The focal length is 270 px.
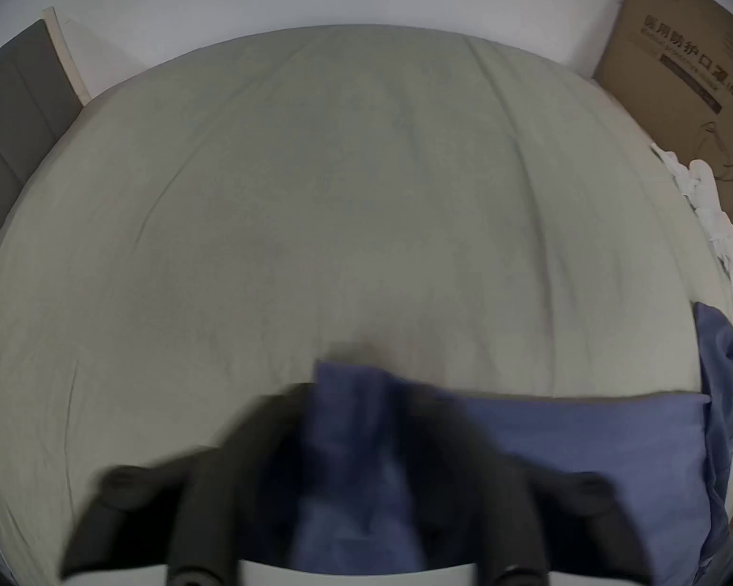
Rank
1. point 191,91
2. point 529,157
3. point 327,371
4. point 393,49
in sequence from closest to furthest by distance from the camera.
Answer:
1. point 327,371
2. point 529,157
3. point 191,91
4. point 393,49

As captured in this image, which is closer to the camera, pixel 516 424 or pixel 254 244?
pixel 516 424

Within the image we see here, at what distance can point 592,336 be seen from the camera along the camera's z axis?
4.81 inches

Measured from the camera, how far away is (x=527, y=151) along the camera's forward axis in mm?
185

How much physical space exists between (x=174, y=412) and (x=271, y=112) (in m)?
0.24

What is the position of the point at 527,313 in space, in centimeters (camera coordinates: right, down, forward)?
(8.5, 1.2, 12.7)

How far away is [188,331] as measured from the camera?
0.12 meters

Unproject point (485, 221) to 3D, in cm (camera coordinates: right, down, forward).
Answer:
(7.3, -4.2, 15.0)

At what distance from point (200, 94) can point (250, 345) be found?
322 mm

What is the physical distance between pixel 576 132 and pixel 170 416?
44.3cm

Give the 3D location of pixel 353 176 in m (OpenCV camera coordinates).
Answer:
(-0.008, -0.073, 0.159)

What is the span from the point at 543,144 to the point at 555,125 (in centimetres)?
6.9

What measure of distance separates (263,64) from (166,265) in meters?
0.32

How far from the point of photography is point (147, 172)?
0.17 meters

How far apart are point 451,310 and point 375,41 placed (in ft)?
1.46

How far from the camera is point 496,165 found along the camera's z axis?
17.3 cm

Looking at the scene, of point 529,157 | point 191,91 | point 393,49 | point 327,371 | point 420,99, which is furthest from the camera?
point 393,49

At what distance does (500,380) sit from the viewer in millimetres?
113

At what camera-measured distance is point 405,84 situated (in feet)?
0.73

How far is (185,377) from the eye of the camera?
10.7cm

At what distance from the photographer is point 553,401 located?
111 millimetres

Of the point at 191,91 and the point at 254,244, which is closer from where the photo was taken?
the point at 254,244

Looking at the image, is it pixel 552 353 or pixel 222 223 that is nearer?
pixel 552 353
